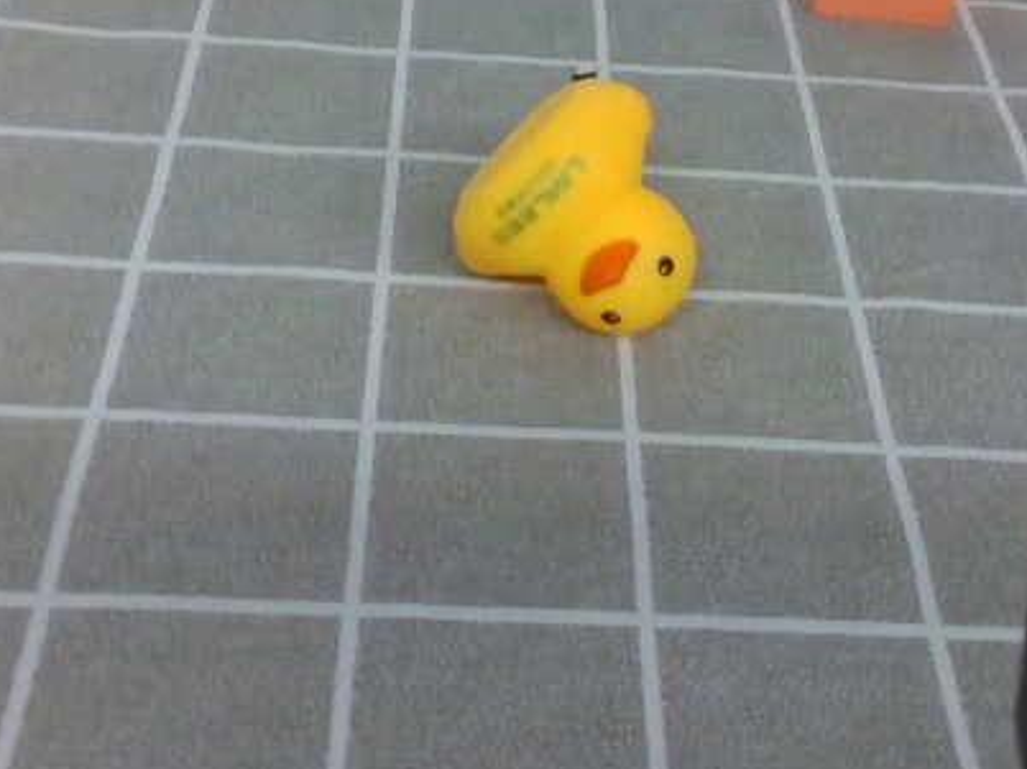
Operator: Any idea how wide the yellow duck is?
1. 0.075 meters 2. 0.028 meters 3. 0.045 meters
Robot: 3.
